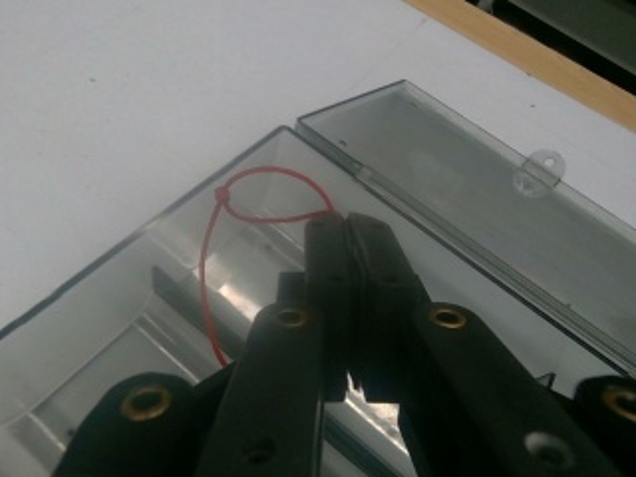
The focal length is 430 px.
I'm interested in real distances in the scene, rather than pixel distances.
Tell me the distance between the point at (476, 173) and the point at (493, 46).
17.2 cm

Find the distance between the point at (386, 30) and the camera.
28.3 cm

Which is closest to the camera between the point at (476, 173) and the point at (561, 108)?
the point at (476, 173)

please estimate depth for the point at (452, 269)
14.9 cm

